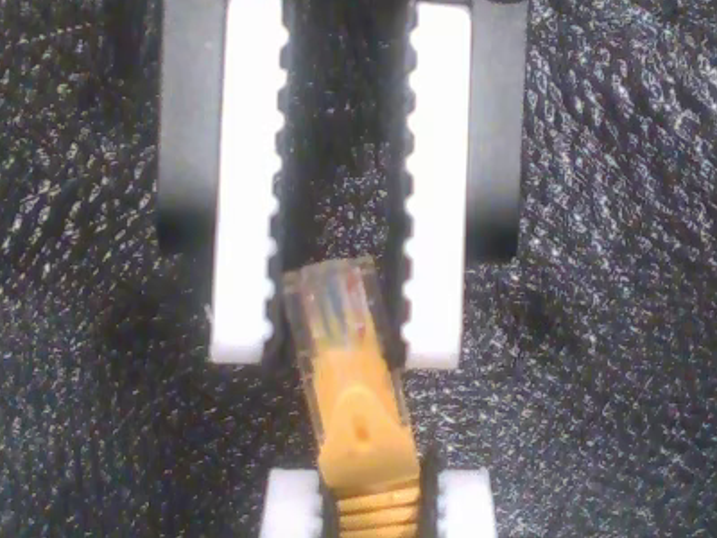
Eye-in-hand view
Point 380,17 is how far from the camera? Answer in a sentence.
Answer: From the viewpoint of this photo, point 380,17 is 45.8 centimetres away.
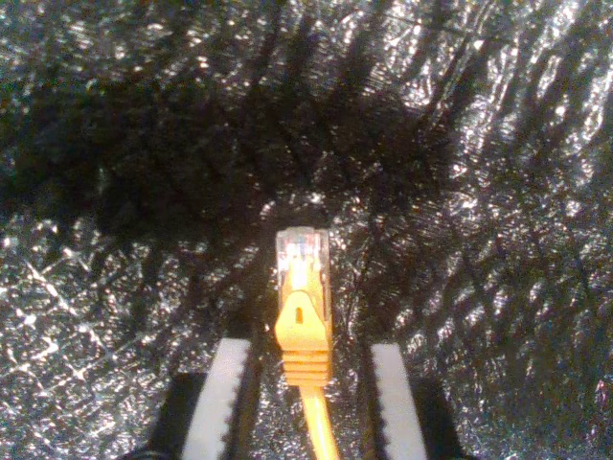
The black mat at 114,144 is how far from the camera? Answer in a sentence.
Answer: From the viewpoint of this photo, the black mat at 114,144 is 12.3 centimetres away.
